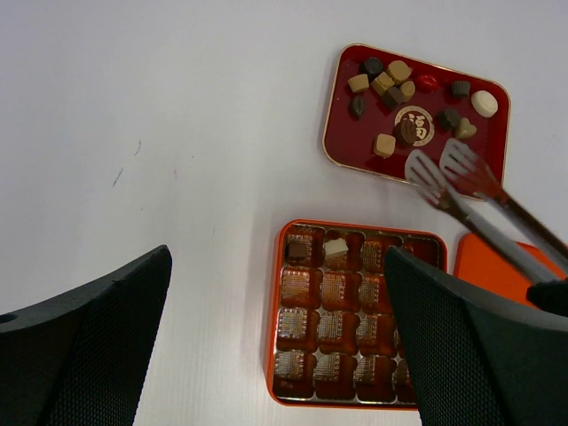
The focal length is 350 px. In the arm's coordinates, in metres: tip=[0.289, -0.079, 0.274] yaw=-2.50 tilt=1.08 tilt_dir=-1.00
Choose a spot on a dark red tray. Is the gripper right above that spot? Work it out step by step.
Dark red tray: at (348, 138)
Going straight down, the gripper lands at: (250, 275)
Error right in the picture: about 0.118 m
Error up in the picture: about 0.169 m
Picture right, in the arm's axes = (cos(yaw), sin(yaw)) = (cos(-2.50), sin(-2.50)) = (-0.801, -0.598)
Picture up, in the arm's axes = (-sin(yaw), cos(yaw)) = (0.598, -0.801)
Move = error right * picture right + error up * picture up = 0.118 * (-0.801, -0.598) + 0.169 * (0.598, -0.801) = (0.007, -0.206) m
New position = tip + move = (0.289, -0.079) + (0.007, -0.206) = (0.296, -0.285) m
Length of the move = sqrt(0.007^2 + (-0.206)^2) = 0.206 m
Lined up (within 0.02 m)? 0.206 >= 0.02, so no
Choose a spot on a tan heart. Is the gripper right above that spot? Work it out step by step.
Tan heart: at (466, 129)
Going straight down, the gripper lands at: (250, 275)
Error right in the picture: about 0.273 m
Error up in the picture: about 0.185 m
Picture right, in the arm's axes = (cos(yaw), sin(yaw)) = (cos(-2.50), sin(-2.50)) = (-0.801, -0.598)
Picture up, in the arm's axes = (-sin(yaw), cos(yaw)) = (0.598, -0.801)
Move = error right * picture right + error up * picture up = 0.273 * (-0.801, -0.598) + 0.185 * (0.598, -0.801) = (-0.108, -0.311) m
New position = tip + move = (0.289, -0.079) + (-0.108, -0.311) = (0.181, -0.390) m
Length of the move = sqrt((-0.108)^2 + (-0.311)^2) = 0.329 m
Lined up (within 0.02 m)? 0.329 >= 0.02, so no
